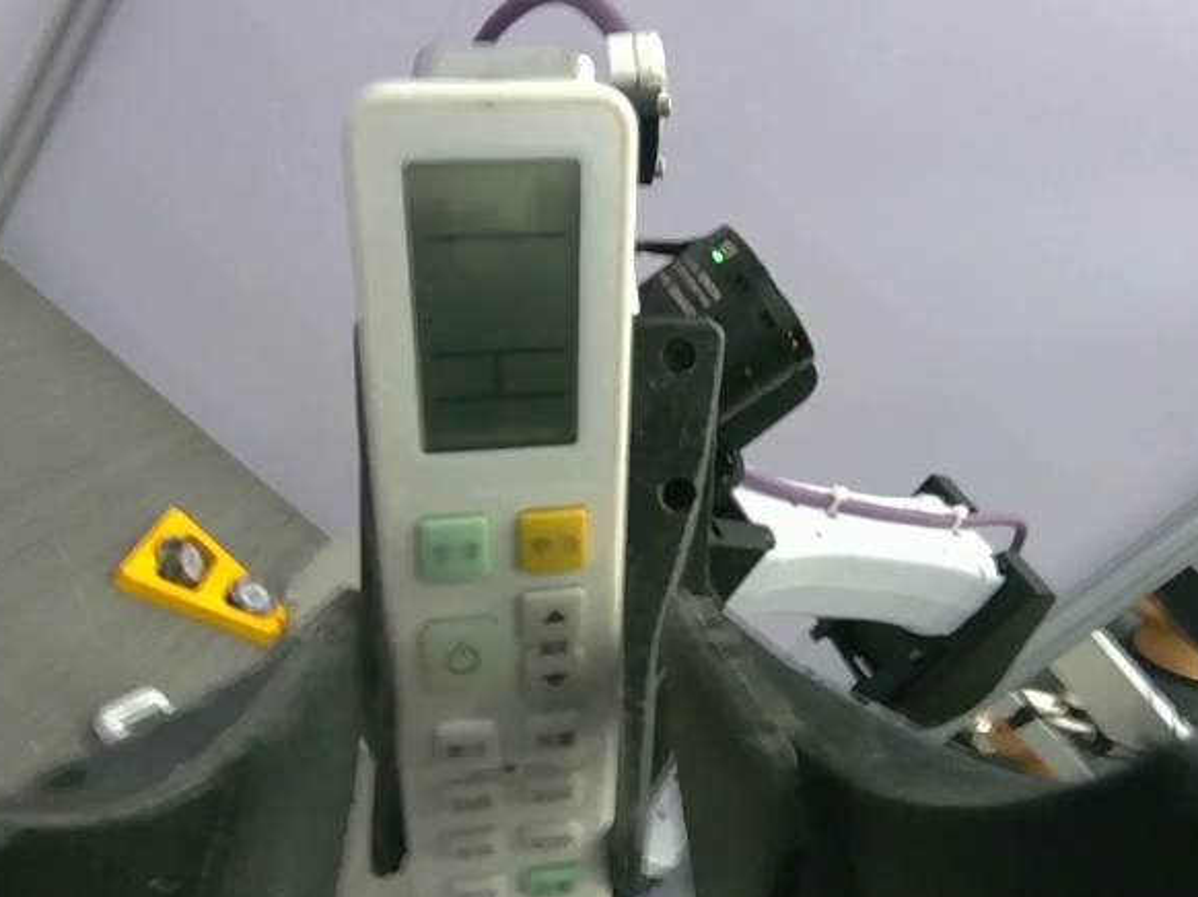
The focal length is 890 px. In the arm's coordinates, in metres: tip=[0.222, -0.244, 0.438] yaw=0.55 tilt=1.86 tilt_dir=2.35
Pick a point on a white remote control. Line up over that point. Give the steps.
White remote control: at (490, 163)
Spot straight below the gripper: below the picture
Gap right in the picture ≈ -0.046 m
Gap up in the picture ≈ -0.013 m (measured in the arm's xy plane; from this camera angle, the point appears above the landing spot)
Picture right, in the arm's axes = (cos(yaw), sin(yaw)) = (cos(0.55), sin(0.55)) = (0.853, 0.523)
Picture up, in the arm's axes = (-sin(yaw), cos(yaw)) = (-0.523, 0.853)
Move = gap right · picture right + gap up · picture up = -0.046 · (0.853, 0.523) + (-0.013) · (-0.523, 0.853) = (-0.032, -0.035) m
New position = tip + move = (0.222, -0.244) + (-0.032, -0.035) = (0.190, -0.279) m
Distance to move = √((-0.032)² + (-0.035)²) = 0.047 m
Already lined up (within 0.02 m)? 0.047 ≥ 0.02, so no
